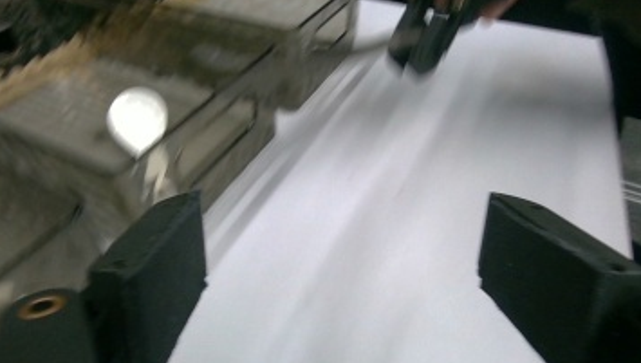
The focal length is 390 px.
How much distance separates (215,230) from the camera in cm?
25.3

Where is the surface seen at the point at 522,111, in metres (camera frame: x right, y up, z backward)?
(0.185, 0.064, -0.364)

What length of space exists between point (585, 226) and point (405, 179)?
0.123m

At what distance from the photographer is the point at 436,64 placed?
25.0 cm

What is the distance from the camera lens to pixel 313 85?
1.206ft

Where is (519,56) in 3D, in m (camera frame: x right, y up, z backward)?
(0.219, 0.138, -0.441)

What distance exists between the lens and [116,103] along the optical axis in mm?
308

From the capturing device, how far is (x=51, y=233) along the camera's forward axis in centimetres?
15.6

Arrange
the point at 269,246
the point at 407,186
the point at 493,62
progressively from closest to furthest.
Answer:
the point at 269,246
the point at 407,186
the point at 493,62

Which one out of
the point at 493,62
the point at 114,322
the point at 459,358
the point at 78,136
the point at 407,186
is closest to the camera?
the point at 114,322

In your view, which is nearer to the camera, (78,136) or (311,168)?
(311,168)

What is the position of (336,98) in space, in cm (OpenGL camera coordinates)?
(1.5, 7.8, -36.9)

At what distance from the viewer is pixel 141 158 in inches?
7.44

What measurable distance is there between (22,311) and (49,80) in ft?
1.337

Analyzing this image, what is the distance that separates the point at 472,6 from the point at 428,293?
0.170m

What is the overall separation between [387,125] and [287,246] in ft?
0.502

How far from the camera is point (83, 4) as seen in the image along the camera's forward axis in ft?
1.171

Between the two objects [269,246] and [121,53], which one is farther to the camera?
[121,53]

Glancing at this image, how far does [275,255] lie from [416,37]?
0.162 metres

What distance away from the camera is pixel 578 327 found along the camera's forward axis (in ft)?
0.226

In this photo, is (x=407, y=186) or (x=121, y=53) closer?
(x=407, y=186)

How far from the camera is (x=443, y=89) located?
387 millimetres

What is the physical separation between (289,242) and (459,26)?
17.0cm
